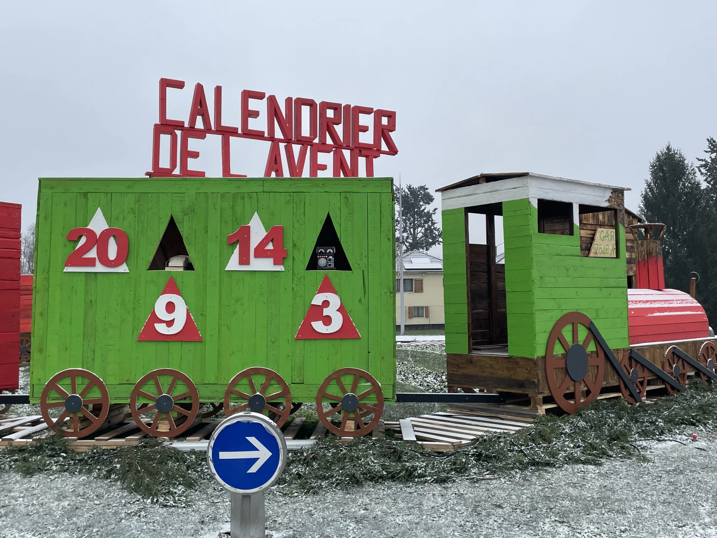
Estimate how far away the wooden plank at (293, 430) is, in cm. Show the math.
Opposite edges: (302, 417), (286, 439)
Real size ~ 35.7 cm
Size in the image = sqrt((302 - 286)**2 + (439 - 417)**2) = 27 px
Focal length ~ 540 px
Distance = focal length * real size / size in the image = 540 * 35.7 / 27 = 714.0 cm
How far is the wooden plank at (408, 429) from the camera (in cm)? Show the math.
Opposite edges: (405, 418), (410, 440)
Real size ~ 28.7 cm
Size in the image = sqrt((410 - 405)**2 + (440 - 418)**2) = 23 px
Distance = focal length * real size / size in the image = 540 * 28.7 / 23 = 673.8 cm
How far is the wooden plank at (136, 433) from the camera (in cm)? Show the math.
Opposite edges: (121, 427), (147, 434)
Real size ~ 32.4 cm
Size in the image = sqrt((147 - 121)**2 + (434 - 427)**2) = 27 px
Distance = focal length * real size / size in the image = 540 * 32.4 / 27 = 648.0 cm
